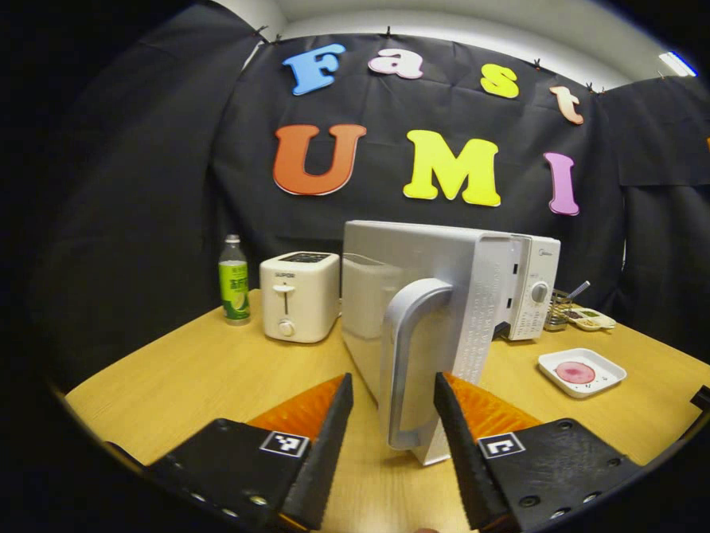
camera-nearest of the point at x=559, y=140 and the wooden table at x=214, y=374 = the wooden table at x=214, y=374
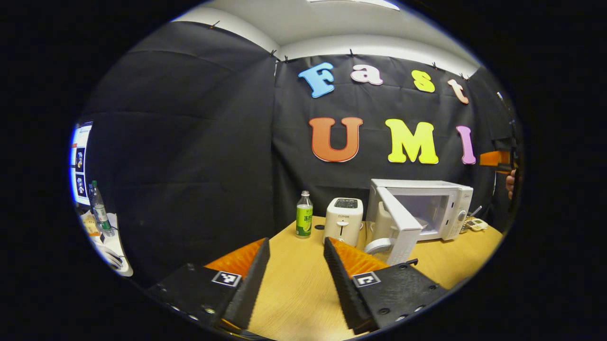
camera-nearest of the green-labelled bottle at x=304, y=220 and the point at x=276, y=172 = the green-labelled bottle at x=304, y=220
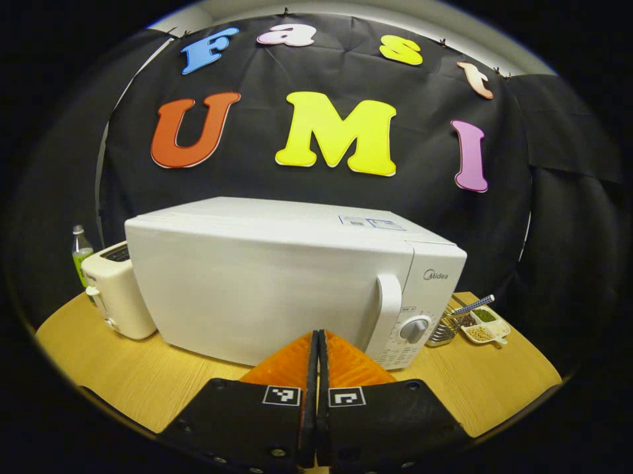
camera-nearest of the handle at x=390, y=309 and the point at x=446, y=122 = the handle at x=390, y=309
